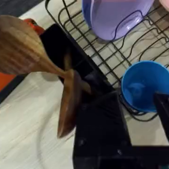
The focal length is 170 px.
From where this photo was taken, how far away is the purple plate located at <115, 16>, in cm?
Around 36.6 cm

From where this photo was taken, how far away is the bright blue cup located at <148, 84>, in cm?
Around 31.7 cm

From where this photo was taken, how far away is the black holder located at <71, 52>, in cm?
Around 31.5 cm

